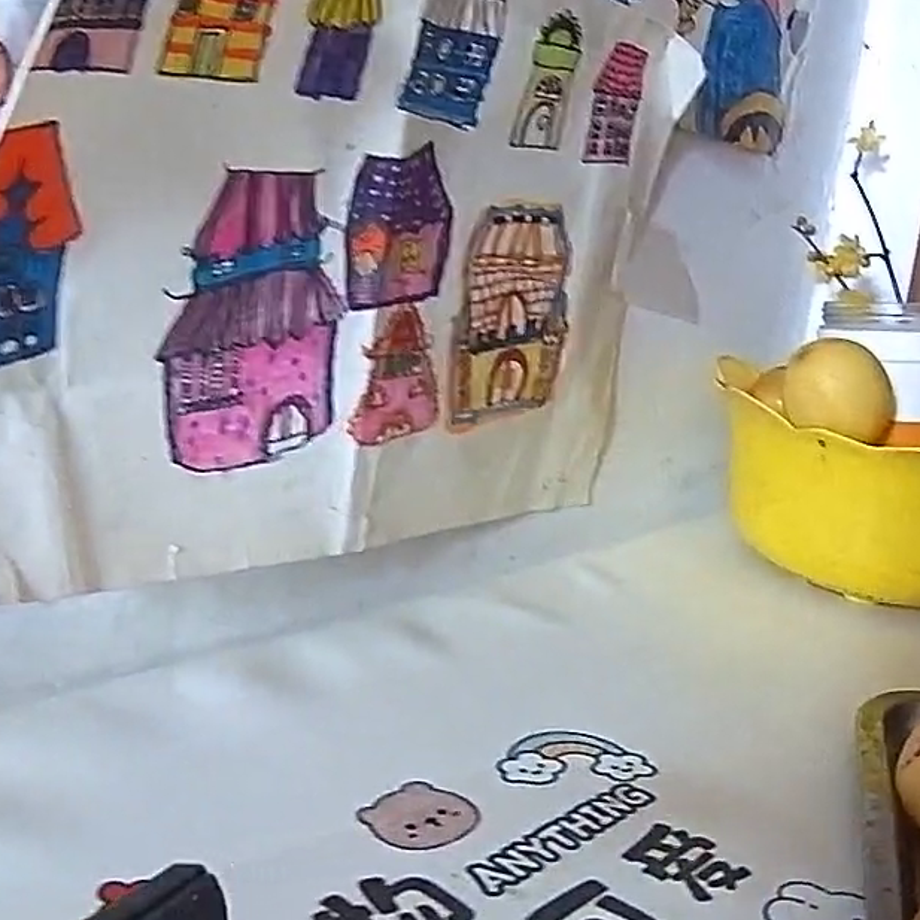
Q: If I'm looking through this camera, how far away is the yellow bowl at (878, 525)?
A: 21 inches or so.
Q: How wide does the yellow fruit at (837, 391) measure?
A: Looks like 2 inches.
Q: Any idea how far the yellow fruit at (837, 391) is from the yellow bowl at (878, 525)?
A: roughly 3 inches
